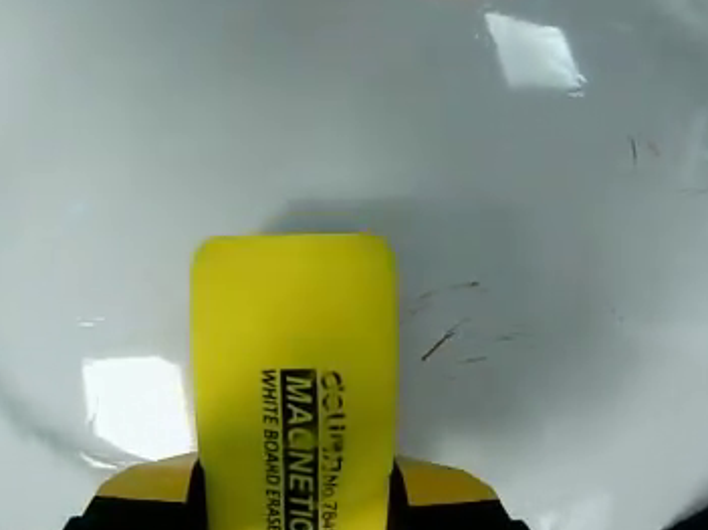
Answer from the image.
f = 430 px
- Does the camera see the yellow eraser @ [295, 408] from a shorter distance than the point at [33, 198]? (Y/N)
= Y
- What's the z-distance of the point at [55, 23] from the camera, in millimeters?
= 133
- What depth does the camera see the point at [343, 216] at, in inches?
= 5.6
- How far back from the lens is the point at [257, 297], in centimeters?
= 8.9
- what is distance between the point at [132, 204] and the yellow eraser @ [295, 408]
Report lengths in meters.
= 0.097
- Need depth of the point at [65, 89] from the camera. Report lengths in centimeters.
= 13.3
